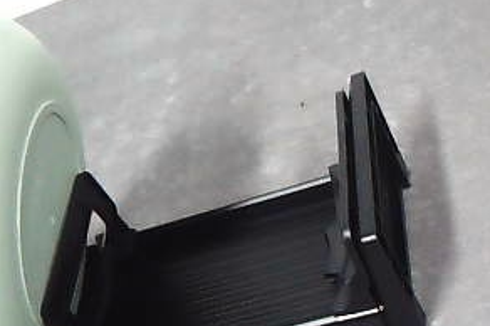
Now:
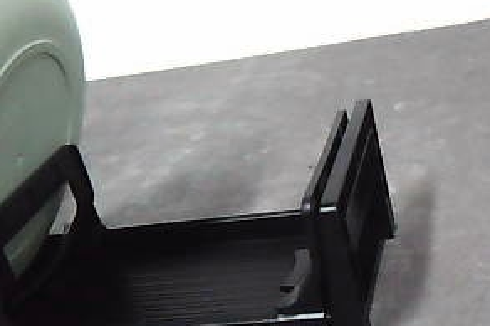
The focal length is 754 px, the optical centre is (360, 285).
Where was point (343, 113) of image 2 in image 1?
[341, 93]
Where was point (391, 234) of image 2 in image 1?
[407, 183]
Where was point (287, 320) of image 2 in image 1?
[346, 319]
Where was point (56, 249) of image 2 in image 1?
[99, 265]
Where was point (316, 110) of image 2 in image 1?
[283, 19]
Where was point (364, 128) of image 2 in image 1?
[368, 104]
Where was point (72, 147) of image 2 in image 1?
[84, 173]
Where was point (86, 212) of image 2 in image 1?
[115, 226]
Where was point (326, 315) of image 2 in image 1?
[379, 308]
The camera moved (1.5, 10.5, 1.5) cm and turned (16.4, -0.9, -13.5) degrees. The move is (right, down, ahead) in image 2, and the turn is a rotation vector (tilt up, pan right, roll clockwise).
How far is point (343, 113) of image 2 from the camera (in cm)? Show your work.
Same point in image 1: (341, 93)
Lens distortion: small
Corrected for the turn = (341, 93) rotated by (-16.4, 0.9, 13.5) degrees = (372, 313)
Parallax in y = 313 − 113 = 200 px
Pixels from centre = 313 − 285 = 28 px
Depth = (focal length × move down − pixels from centre × move ahead) ÷ parallax = (754 × 10.5 − 28 × 1.5) ÷ 200 = (7917 − 42) ÷ 200 = 7875 ÷ 200 = 39.4 cm
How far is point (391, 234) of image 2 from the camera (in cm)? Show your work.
Same point in image 1: (407, 183)
Lens distortion: small
Corrected for the turn = (407, 183) rotated by (-16.4, 0.9, 13.5) degrees = (416, 414)
Parallax in y = 414 − 234 = 180 px
Pixels from centre = 414 − 285 = 129 px
Depth = (focal length × move down − pixels from centre × move ahead) ÷ parallax = (754 × 10.5 − 129 × 1.5) ÷ 180 = (7917 − 193.5) ÷ 180 = 7723.5 ÷ 180 = 42.9 cm
